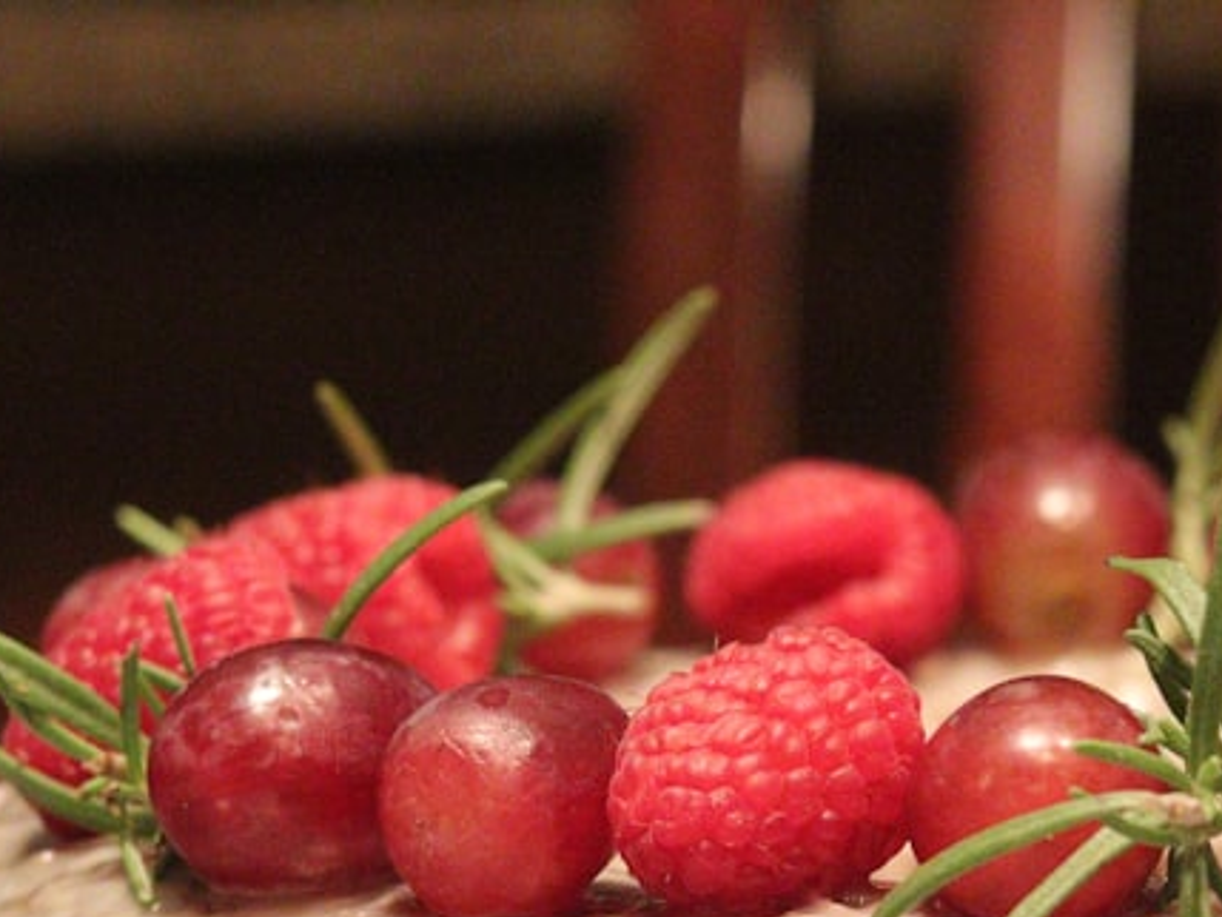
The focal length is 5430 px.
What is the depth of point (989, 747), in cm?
37.9
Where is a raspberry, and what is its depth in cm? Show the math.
Pixel: (767, 773)
Endpoints: (625, 858), (910, 684)
Size in pixels = √((910 - 625)² + (858 - 684)²) = 334 px
Actual size ≈ 2.4 cm
Depth = focal length · actual size / size in pixels = 5430 · 2.4 / 334 = 39.0 cm
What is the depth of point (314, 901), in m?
0.409
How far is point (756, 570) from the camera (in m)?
0.485
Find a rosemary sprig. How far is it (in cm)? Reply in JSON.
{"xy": [1203, 784], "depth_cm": 36.7}
